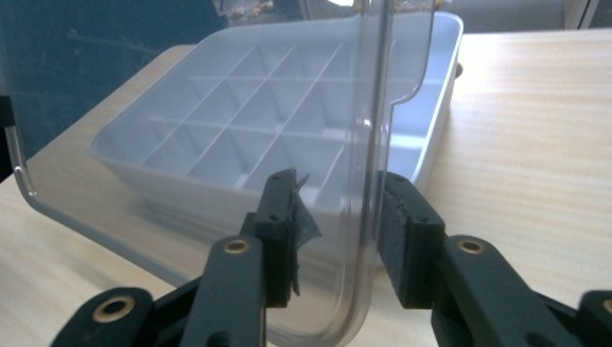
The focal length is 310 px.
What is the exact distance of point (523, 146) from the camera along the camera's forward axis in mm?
267

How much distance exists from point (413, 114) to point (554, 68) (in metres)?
0.159

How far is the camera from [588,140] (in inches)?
10.01

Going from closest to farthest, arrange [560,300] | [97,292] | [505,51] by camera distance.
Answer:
[560,300] < [97,292] < [505,51]

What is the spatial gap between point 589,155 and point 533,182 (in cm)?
5.2

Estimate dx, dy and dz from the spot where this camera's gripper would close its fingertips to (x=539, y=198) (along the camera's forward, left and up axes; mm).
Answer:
(121, -166, -13)

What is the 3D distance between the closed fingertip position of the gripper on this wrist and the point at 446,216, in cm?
16.8

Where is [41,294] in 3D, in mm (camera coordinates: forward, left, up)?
(300, 254, -116)

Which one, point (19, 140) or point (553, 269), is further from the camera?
point (19, 140)

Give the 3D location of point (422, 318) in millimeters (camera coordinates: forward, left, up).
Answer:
(203, -76, -95)

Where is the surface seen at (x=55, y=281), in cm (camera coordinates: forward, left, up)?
(30.5, 24.5, -10.6)

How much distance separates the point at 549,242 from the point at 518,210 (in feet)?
0.093

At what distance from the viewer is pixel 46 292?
0.299 meters

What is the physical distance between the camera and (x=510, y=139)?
0.274 meters

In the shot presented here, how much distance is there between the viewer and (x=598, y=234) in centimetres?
20.7

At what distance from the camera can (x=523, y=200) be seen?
0.236m

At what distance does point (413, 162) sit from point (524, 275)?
0.116 meters

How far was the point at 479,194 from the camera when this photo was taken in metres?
0.248

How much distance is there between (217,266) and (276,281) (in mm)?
19

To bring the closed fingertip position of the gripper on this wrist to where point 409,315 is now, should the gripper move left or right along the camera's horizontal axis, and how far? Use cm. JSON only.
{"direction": "right", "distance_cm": 6.0}

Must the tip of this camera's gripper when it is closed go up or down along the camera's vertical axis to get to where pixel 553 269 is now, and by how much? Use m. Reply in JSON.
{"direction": "down", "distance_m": 0.056}

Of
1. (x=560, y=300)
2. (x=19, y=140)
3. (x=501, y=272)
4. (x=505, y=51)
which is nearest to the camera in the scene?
(x=501, y=272)

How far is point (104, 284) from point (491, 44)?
1.599 ft

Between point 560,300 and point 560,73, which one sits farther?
point 560,73

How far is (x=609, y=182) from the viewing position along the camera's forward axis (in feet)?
0.749

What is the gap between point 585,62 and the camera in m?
0.311
